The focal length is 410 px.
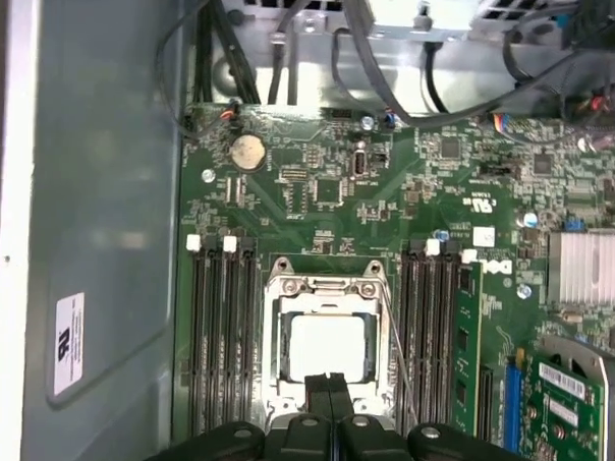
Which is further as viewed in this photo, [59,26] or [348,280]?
[348,280]

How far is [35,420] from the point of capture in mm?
114

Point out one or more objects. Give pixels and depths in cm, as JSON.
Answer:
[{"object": "green memory stick", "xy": [467, 330], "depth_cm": 22.4}, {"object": "cpu", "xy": [327, 347], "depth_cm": 23.4}, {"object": "case wall", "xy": [93, 238], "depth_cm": 14.6}]

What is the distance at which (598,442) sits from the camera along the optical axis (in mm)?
179

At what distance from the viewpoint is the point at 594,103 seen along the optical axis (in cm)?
24.4

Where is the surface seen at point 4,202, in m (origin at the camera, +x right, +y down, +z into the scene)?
(-0.069, -0.007, 0.091)

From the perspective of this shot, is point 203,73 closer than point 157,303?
No

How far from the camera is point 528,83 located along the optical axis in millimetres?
231

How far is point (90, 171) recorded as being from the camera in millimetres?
142

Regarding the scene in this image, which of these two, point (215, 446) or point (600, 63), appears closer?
point (215, 446)

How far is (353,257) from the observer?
24.4cm

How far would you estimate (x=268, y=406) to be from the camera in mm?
239

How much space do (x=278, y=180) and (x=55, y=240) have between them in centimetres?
13.9

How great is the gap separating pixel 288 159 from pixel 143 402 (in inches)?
6.08

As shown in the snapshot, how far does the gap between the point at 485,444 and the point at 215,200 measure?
18.7cm

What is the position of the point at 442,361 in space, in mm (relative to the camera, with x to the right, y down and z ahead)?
(81, 78, 241)

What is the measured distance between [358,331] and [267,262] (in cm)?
6.7

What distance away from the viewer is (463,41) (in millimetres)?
263
